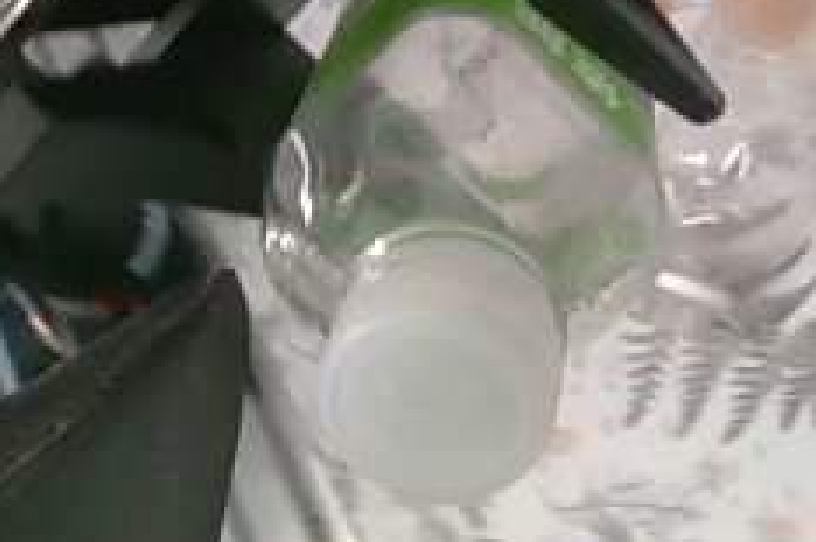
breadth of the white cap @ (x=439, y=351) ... 3.1 cm
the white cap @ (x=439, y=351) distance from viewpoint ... 17.7 cm
